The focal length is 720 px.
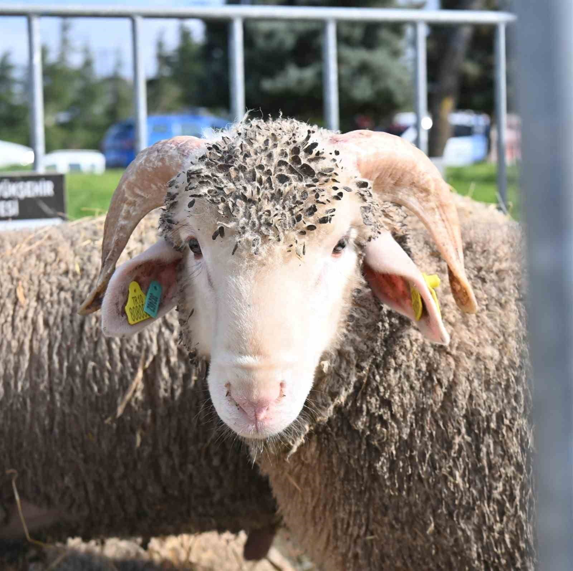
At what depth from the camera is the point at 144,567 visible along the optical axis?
369cm

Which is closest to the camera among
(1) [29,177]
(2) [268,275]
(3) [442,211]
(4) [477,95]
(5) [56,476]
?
(2) [268,275]

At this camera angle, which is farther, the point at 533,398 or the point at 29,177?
the point at 29,177

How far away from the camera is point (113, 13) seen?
12.9 feet

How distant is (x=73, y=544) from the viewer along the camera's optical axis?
12.0 ft

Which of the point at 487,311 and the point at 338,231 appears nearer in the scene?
the point at 338,231

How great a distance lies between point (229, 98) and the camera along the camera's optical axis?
23109mm

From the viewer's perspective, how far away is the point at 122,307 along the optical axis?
2.36 m

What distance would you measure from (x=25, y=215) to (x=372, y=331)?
7.45 ft

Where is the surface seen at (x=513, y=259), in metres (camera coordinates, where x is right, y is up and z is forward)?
(0.79, 0.09, 2.53)

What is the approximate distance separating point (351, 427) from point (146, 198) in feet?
3.28

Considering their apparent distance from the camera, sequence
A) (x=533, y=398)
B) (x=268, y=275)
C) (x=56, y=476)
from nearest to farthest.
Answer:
1. (x=533, y=398)
2. (x=268, y=275)
3. (x=56, y=476)

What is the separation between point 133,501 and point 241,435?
4.42 feet

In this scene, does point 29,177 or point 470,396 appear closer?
point 470,396

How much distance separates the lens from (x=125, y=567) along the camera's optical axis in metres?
3.69

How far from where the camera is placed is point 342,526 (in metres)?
2.42

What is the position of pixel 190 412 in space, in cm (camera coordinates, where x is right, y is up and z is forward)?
(-38, -50, 288)

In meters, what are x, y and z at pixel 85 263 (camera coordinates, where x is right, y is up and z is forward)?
(-0.84, 0.09, 3.02)

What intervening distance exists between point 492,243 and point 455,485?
0.86 meters

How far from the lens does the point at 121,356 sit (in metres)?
2.87

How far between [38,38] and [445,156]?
12.8 metres

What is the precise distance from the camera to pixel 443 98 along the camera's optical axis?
53.0ft

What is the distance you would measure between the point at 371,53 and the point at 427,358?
20615 mm
